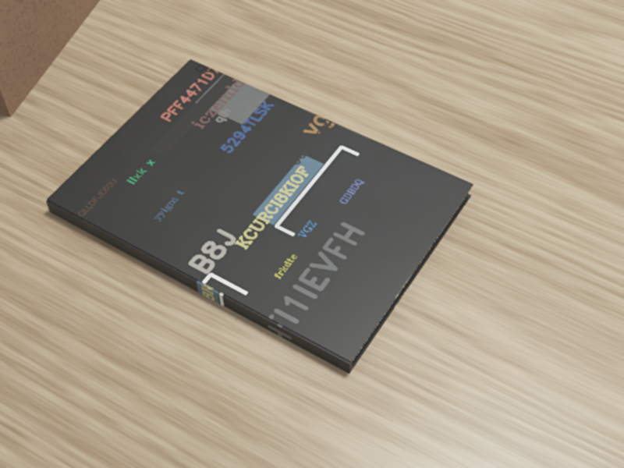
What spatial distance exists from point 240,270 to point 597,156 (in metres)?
0.210

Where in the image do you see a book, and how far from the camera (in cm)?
(265, 209), 50.0 cm

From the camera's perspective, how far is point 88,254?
1.627 ft

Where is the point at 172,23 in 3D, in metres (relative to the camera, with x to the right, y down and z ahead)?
(-0.087, -0.132, 0.606)

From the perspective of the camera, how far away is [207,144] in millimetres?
528

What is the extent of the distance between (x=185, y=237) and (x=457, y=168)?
15.4 centimetres

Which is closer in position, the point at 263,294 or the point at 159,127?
the point at 263,294

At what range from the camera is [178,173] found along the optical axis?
516 mm

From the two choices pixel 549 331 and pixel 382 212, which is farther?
pixel 382 212

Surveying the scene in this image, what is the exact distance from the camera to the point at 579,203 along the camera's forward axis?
0.512 m

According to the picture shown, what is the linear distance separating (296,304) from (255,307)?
2.0 cm

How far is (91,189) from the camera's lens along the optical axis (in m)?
0.509

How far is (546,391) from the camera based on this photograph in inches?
17.50

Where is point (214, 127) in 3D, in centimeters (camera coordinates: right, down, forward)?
(-5.4, -5.9, 53.6)

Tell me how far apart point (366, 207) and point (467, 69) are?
0.431 feet

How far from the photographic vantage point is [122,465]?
42.5cm

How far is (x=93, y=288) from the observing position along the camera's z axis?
48.3 cm

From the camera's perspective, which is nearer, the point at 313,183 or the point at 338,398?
the point at 338,398
